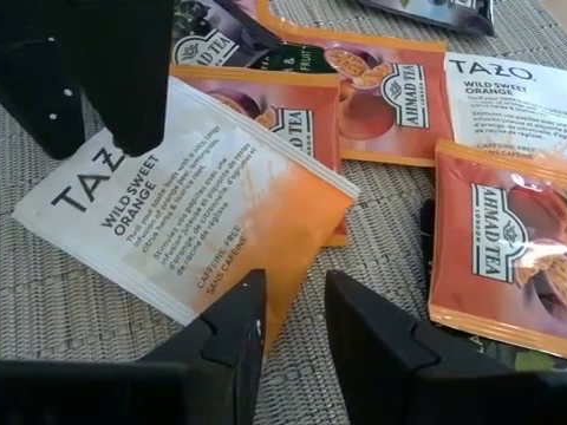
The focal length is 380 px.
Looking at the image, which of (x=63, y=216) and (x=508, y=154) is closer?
(x=63, y=216)

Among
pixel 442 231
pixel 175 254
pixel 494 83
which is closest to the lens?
pixel 175 254

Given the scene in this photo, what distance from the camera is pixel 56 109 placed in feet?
0.356

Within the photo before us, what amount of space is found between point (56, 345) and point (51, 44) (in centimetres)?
8.5

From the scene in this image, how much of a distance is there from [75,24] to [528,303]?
5.36 inches

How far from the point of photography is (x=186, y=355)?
5.7cm

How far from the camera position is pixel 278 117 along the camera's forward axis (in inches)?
5.14

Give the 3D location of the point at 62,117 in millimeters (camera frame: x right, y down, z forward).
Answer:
(-67, -29, 110)

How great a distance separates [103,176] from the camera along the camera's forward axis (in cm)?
11.0

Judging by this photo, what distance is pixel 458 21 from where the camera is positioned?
0.167 m

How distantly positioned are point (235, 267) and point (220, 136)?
4.2 cm

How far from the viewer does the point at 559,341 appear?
0.367 feet

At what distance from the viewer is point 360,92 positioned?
144 mm

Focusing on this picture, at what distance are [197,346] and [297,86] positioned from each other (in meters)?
0.105

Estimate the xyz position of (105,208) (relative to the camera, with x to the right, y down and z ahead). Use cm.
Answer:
(-5.1, -0.1, 10.7)

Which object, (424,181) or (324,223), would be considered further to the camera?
(424,181)

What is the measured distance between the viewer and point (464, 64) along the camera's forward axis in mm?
158

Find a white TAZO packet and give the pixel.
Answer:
[186,218]
